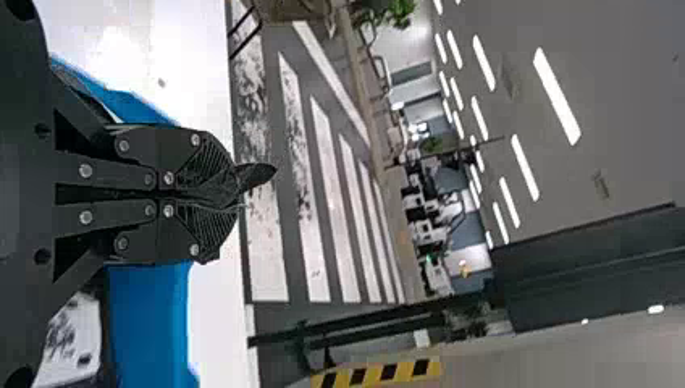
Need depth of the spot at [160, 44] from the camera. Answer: 44.1 cm
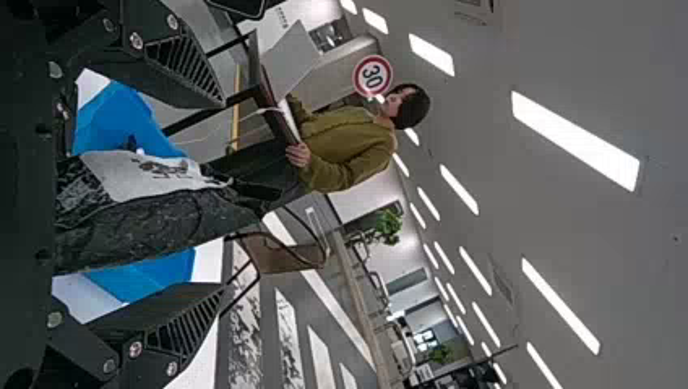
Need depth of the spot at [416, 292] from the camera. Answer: 887.3 cm
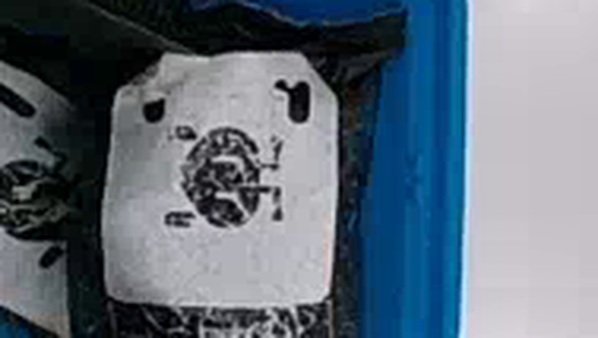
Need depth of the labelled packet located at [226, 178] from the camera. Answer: 17.4 cm
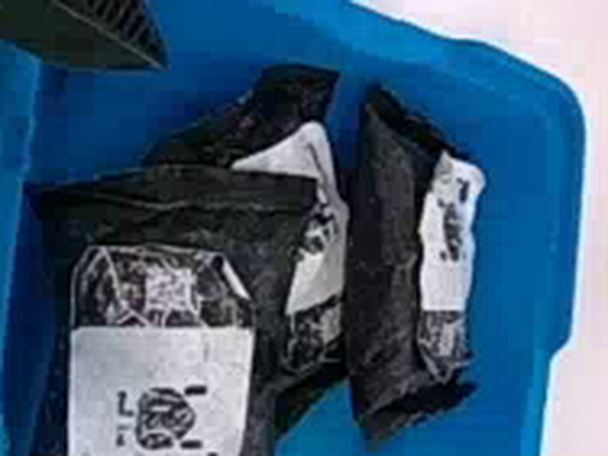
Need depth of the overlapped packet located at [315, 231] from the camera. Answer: 27.4 cm
